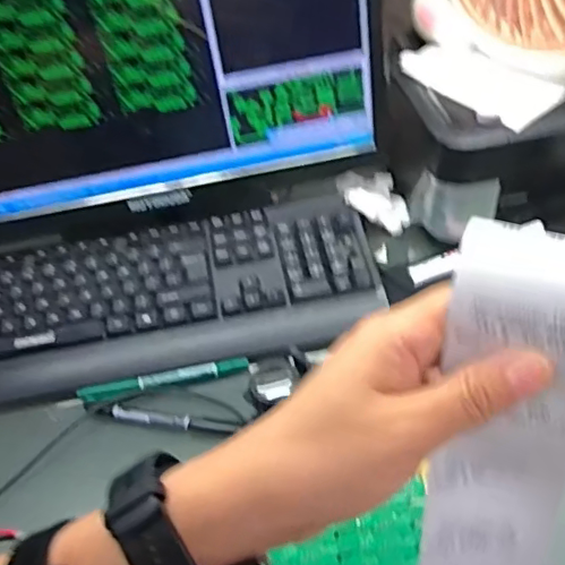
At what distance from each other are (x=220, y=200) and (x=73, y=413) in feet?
0.87

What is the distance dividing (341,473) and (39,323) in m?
0.43

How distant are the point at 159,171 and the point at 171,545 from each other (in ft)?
1.40

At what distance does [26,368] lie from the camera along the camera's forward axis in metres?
0.54

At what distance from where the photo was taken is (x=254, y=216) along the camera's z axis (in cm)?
62.2

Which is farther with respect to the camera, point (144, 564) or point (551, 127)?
point (551, 127)

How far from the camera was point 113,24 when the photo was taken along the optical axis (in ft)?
1.71

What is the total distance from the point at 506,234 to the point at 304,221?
0.41 m

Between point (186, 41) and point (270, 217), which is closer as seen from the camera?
point (186, 41)

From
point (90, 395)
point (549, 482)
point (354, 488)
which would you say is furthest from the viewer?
point (90, 395)

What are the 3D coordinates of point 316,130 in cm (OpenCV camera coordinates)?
(3.2, -13.6, 58.8)

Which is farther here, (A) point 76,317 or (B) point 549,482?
(A) point 76,317

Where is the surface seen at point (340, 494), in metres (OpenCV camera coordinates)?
(0.019, 0.071, 0.205)

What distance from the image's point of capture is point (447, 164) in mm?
562

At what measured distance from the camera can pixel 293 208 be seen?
2.054ft

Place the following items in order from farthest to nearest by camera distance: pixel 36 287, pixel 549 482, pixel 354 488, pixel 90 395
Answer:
pixel 36 287
pixel 90 395
pixel 549 482
pixel 354 488

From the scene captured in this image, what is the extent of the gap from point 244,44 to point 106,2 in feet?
1.25

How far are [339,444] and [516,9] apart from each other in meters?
0.48

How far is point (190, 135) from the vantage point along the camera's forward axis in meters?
0.58

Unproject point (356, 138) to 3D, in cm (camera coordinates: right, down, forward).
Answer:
(6.9, -13.2, 59.7)

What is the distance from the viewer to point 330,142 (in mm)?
596

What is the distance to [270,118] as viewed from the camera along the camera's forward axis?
1.886 ft

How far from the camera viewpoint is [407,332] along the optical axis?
0.706 ft
